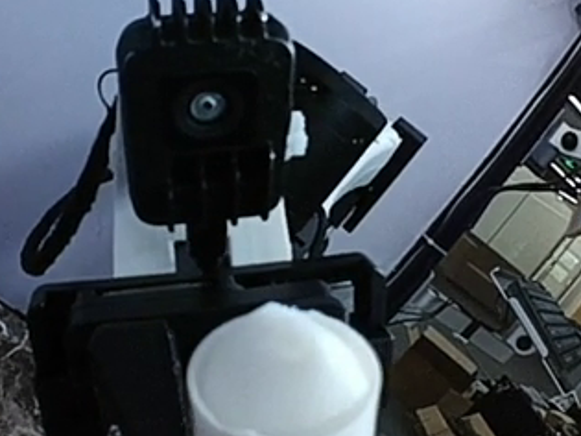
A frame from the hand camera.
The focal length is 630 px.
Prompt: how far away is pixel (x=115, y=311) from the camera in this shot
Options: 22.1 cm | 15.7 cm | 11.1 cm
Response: 15.7 cm

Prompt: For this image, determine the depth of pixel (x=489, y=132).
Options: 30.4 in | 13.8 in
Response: 30.4 in

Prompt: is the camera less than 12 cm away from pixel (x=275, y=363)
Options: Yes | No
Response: Yes

